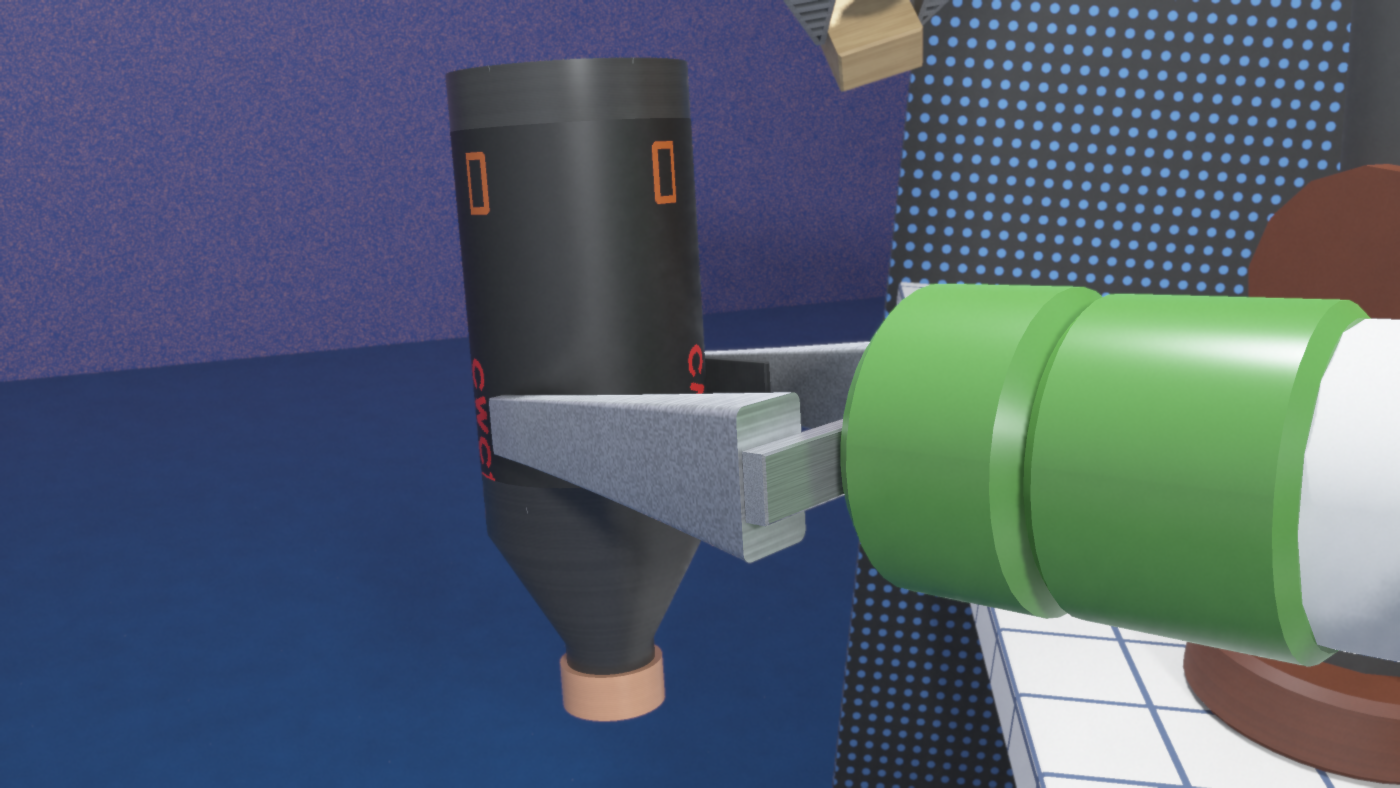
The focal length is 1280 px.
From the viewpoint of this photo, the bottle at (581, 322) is thirty-three centimetres away.
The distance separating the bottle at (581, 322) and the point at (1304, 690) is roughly thirty-four centimetres.
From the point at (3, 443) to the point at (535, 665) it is one hundred thirty-one centimetres.
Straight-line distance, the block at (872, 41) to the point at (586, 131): forty-four centimetres.
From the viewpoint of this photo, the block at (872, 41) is seventy-one centimetres away.
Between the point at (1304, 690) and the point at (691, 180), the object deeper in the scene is the point at (1304, 690).
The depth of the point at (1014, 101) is one hundred nineteen centimetres.
